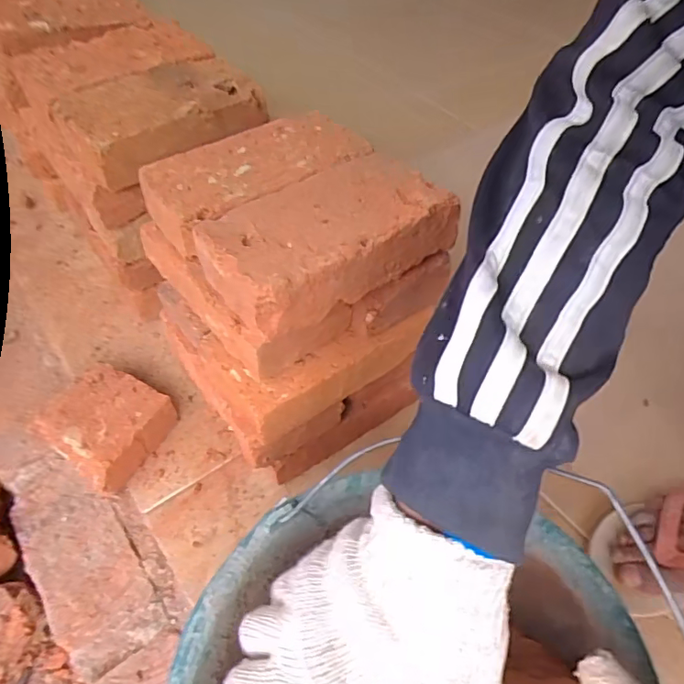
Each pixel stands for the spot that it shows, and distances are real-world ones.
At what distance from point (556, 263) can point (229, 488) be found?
413 millimetres

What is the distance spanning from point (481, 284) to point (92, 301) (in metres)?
0.575

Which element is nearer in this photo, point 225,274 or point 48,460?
point 225,274

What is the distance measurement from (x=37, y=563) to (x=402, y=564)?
405 mm

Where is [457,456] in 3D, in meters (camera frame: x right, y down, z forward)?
(0.048, 0.047, 0.217)

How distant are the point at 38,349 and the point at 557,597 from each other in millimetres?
580

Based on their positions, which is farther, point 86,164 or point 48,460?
point 48,460

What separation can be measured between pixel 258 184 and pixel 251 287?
0.117 meters

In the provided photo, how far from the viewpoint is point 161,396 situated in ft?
1.728

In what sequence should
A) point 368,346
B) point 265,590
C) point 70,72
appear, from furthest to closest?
point 70,72 → point 368,346 → point 265,590

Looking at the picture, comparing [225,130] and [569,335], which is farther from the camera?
[225,130]

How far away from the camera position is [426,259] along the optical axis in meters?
0.441

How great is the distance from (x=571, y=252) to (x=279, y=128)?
0.348m

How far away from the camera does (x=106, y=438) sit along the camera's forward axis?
0.498 metres

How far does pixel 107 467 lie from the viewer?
0.483 metres

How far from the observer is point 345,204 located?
40.8 centimetres

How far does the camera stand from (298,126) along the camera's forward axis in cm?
48.1

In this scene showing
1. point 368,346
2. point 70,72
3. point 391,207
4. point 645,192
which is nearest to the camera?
point 645,192

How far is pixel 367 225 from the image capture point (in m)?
0.392

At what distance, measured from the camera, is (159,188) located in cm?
42.1

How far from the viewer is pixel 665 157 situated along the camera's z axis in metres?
0.194

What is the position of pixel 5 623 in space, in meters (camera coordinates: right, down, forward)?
(-0.289, 0.242, 0.452)

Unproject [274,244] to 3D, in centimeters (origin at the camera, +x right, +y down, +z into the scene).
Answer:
(-4.8, -7.0, 37.6)
